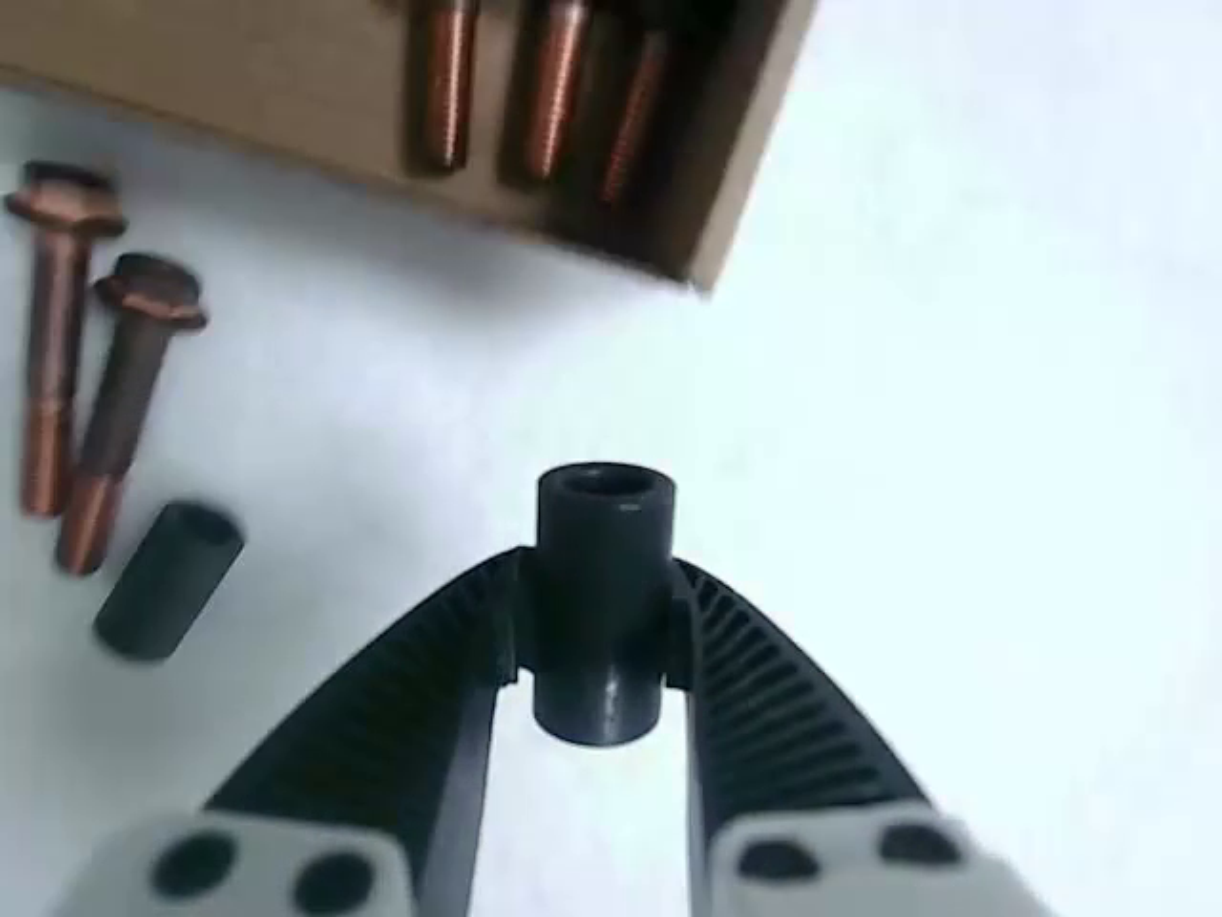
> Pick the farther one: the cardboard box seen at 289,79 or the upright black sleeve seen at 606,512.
the cardboard box
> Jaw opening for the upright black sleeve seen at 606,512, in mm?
approx. 22 millimeters
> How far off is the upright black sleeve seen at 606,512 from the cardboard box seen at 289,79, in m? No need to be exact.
approx. 0.11 meters
